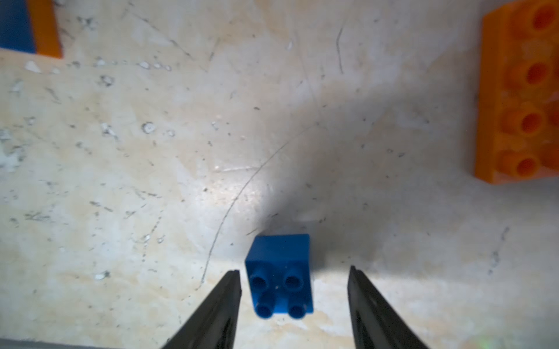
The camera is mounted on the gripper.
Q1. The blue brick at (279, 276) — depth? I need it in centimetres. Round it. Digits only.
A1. 9

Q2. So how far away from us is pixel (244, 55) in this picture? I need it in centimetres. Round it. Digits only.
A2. 9

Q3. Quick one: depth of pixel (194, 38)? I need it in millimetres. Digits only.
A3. 87

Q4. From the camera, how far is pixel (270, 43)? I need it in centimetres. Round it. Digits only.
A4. 8

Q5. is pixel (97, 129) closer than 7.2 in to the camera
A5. Yes

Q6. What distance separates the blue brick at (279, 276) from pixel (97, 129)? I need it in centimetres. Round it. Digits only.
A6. 12

